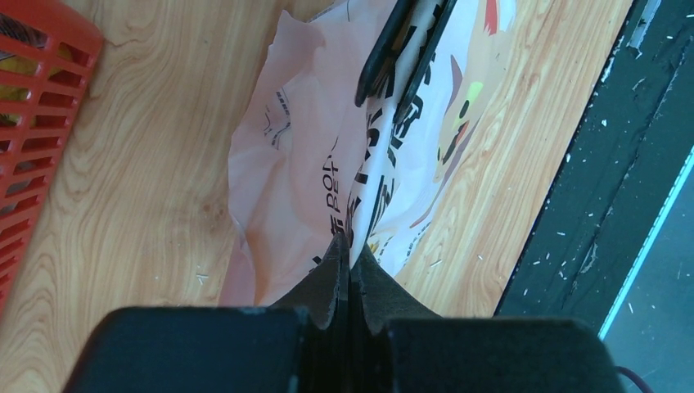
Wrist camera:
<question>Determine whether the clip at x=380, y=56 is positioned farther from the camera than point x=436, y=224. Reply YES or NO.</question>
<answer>NO</answer>
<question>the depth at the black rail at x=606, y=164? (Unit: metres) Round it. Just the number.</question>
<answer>0.32</answer>
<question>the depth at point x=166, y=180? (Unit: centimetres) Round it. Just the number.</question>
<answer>27</answer>
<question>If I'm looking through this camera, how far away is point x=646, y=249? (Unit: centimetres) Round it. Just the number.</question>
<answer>35</answer>
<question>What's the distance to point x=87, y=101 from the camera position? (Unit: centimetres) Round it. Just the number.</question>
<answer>25</answer>
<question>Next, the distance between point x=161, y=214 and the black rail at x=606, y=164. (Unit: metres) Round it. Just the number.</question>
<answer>0.39</answer>
